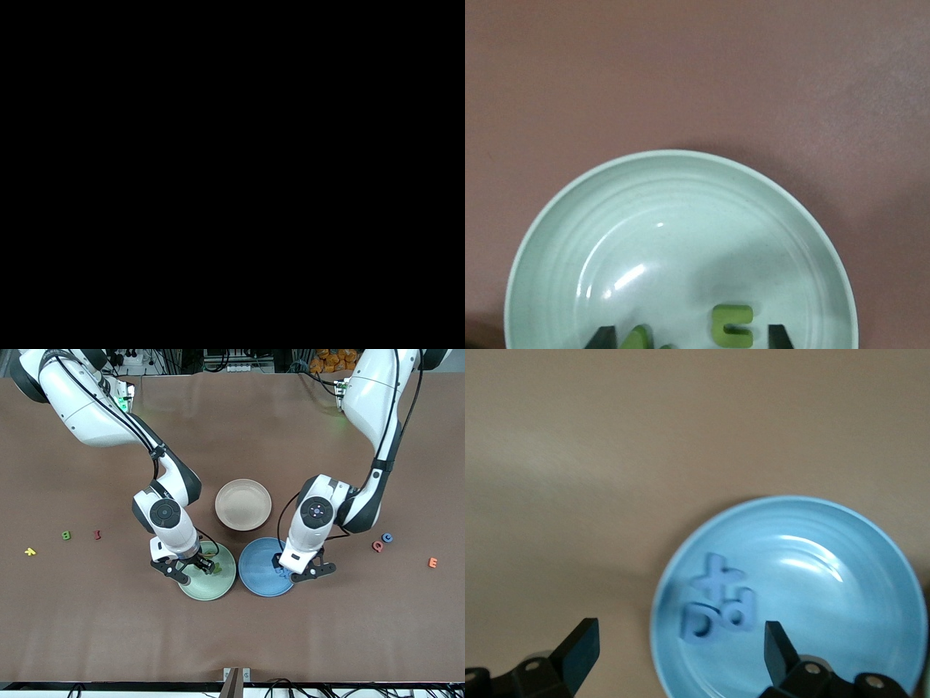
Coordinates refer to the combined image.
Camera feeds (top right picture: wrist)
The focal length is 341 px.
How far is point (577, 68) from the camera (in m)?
0.216
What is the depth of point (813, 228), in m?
0.173
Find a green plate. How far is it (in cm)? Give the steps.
Location: (669, 229)
Opposite edges: (507, 286), (850, 286)
Size in the image = 850 - 507 = 343 px
True size ≈ 19.1 cm
Depth = focal length · true size / size in the image = 341 · 19.1 / 343 = 19.0 cm
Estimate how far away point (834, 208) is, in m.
0.198
